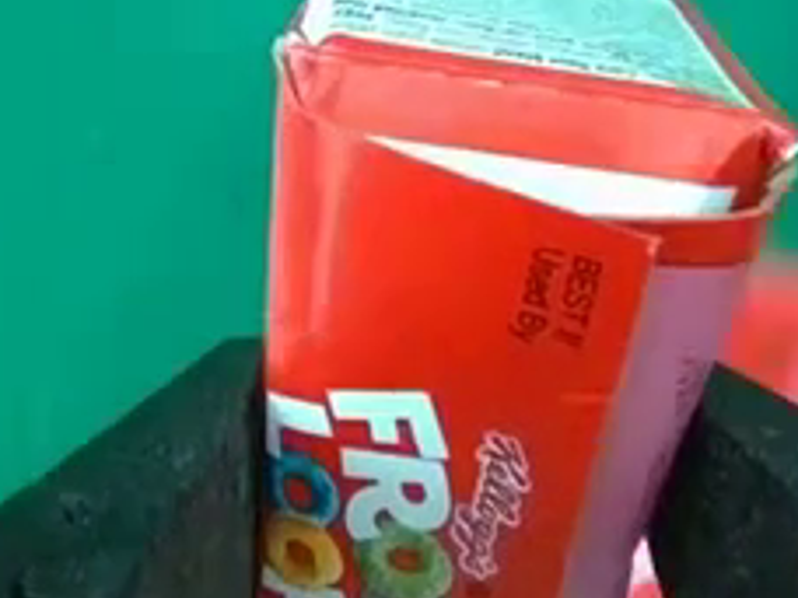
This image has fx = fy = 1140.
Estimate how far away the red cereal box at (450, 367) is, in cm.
8.6
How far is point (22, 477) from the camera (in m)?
0.290
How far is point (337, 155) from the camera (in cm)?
8.0
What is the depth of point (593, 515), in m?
0.086
